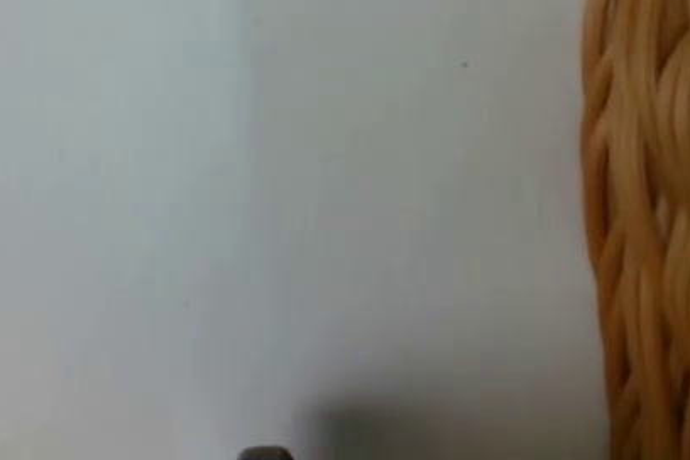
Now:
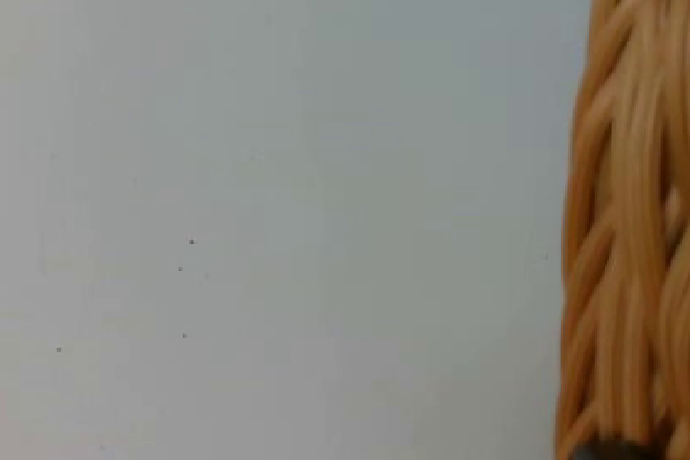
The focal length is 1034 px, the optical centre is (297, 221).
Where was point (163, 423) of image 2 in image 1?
out of view
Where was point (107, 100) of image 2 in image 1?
out of view
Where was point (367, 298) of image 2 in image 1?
[101, 164]
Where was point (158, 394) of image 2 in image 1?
out of view
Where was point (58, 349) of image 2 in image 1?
out of view
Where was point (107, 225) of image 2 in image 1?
out of view
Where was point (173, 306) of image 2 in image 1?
out of view
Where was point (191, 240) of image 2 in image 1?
out of view
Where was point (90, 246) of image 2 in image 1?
out of view
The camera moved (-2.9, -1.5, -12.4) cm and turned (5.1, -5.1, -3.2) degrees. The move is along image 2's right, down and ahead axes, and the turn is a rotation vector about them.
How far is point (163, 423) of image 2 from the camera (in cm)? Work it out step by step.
Same point in image 1: out of view, so can't triangulate
Estimated depth ≈ 23.5 cm
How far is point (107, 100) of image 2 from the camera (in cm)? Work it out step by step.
Same point in image 1: out of view, so can't triangulate
Estimated depth ≈ 22.3 cm
